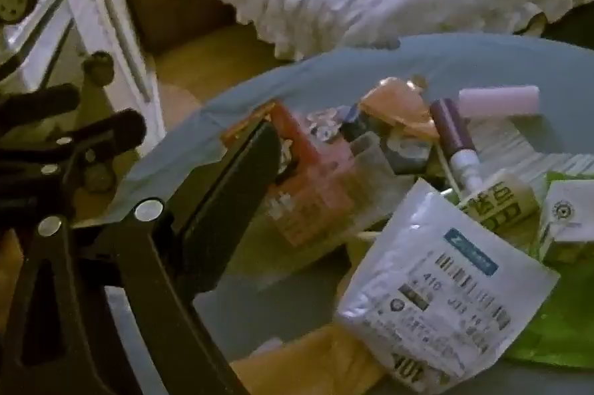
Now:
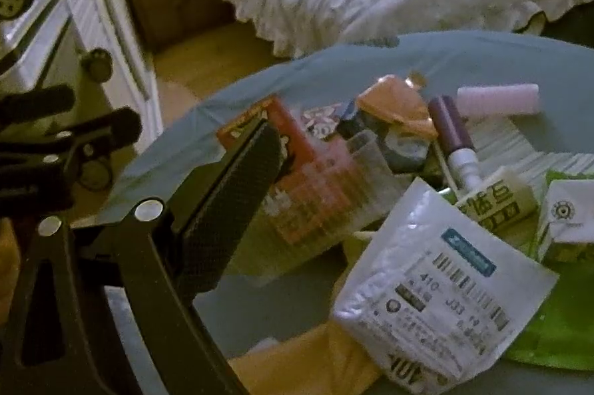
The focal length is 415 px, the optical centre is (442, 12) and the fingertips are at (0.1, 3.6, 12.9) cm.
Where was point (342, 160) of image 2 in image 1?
[346, 162]
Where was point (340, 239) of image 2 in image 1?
[344, 240]
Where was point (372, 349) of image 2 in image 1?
[376, 349]
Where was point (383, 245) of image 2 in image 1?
[387, 246]
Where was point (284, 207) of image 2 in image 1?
[288, 209]
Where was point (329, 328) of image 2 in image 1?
[332, 328]
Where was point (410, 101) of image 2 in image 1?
[412, 103]
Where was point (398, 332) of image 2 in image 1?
[401, 331]
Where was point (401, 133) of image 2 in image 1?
[403, 135]
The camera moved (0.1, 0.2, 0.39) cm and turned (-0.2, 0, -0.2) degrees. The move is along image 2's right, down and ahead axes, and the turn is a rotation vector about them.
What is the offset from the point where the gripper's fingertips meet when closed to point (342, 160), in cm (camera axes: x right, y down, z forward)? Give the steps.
Match in image 1: (346, 162)
Lens distortion: too large to triangulate
Estimated depth ≈ 23.9 cm
Right of the camera ≈ -6.1 cm
Down from the camera ≈ 9.1 cm
From the fingertips = (right, down, depth) − fingertips = (-6.1, 9.1, 23.9) − (0.1, 3.6, 12.9) = (-6.2, 5.5, 11.0) cm
Between the fingers? no
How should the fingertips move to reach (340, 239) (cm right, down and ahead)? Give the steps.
Match in image 1: (344, 240)
Lens distortion: too large to triangulate
Estimated depth ≈ 21.8 cm
Right of the camera ≈ -6.2 cm
Down from the camera ≈ 13.7 cm
From the fingertips = (right, down, depth) − fingertips = (-6.2, 13.7, 21.8) − (0.1, 3.6, 12.9) = (-6.3, 10.1, 8.9) cm
Between the fingers? no
